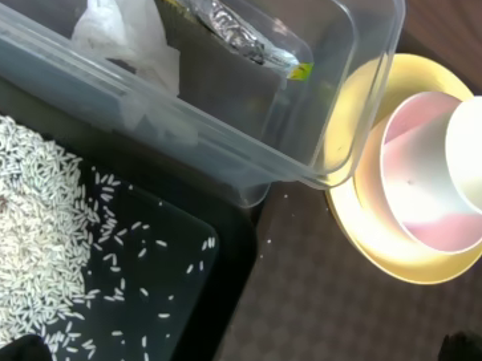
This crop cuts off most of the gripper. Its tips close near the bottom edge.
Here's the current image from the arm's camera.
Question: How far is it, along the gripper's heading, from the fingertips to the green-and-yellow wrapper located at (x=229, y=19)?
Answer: around 8.4 in

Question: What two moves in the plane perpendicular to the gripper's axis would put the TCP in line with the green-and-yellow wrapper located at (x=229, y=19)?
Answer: left: 0.3 in; up: 2.3 in

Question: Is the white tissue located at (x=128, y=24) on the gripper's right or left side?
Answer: left

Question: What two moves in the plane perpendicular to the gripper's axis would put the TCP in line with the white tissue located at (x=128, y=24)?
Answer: left: 2.7 in; up: 2.2 in

